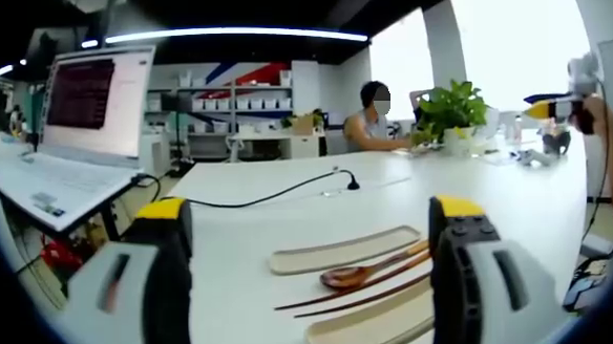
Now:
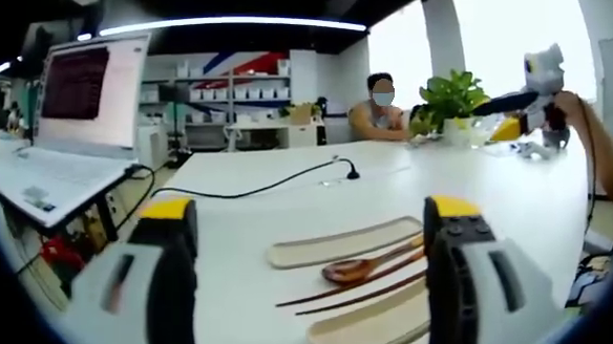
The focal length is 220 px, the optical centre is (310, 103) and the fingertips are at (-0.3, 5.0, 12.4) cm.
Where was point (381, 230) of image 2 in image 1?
[379, 239]
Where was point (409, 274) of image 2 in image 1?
[405, 280]
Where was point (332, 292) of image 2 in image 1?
[329, 296]
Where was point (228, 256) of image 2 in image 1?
[228, 263]
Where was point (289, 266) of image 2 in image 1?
[288, 273]
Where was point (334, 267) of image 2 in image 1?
[332, 274]
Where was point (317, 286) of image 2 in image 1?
[315, 291]
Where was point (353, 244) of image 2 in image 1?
[351, 253]
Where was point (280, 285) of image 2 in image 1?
[279, 290]
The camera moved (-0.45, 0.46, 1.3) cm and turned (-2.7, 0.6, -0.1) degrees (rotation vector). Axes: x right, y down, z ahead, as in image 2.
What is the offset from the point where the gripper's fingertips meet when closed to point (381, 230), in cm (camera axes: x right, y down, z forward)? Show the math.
In image 1: (379, 239)
Lens distortion: too large to triangulate
Depth ≈ 29.9 cm
Right of the camera ≈ 11.4 cm
Down from the camera ≈ 20.4 cm
Offset = (right, down, depth) - fingertips = (11.4, 20.4, 29.9) - (-0.3, 5.0, 12.4) = (11.7, 15.4, 17.5) cm
Between the fingers? no
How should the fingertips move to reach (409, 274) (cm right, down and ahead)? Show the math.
In image 1: (405, 280)
Lens distortion: too large to triangulate
Depth ≈ 18.0 cm
Right of the camera ≈ 11.7 cm
Down from the camera ≈ 20.1 cm
Offset = (right, down, depth) - fingertips = (11.7, 20.1, 18.0) - (-0.3, 5.0, 12.4) = (12.0, 15.1, 5.6) cm
Between the fingers? no
